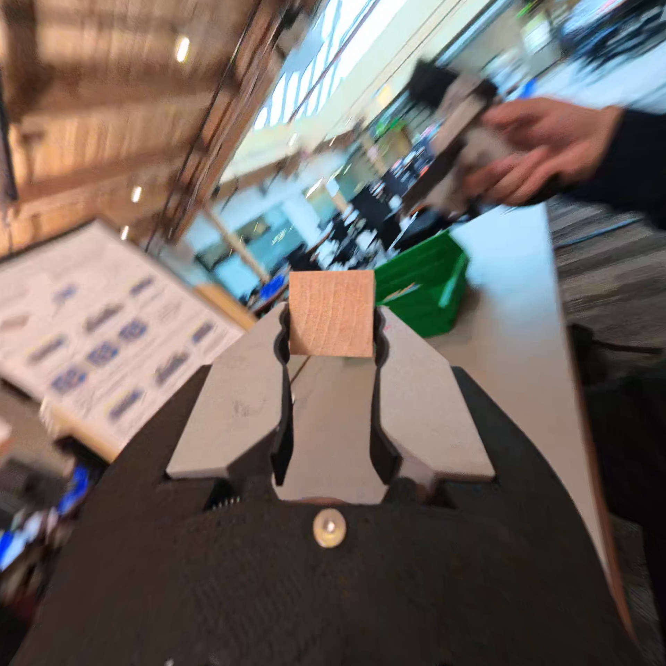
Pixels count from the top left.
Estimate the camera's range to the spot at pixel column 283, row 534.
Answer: 4.9 cm
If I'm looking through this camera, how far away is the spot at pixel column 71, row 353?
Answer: 45.7 cm
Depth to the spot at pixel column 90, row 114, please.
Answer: 274.1 cm
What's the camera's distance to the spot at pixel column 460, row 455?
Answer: 6.6 cm
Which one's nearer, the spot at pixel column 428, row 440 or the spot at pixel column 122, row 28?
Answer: the spot at pixel column 428, row 440
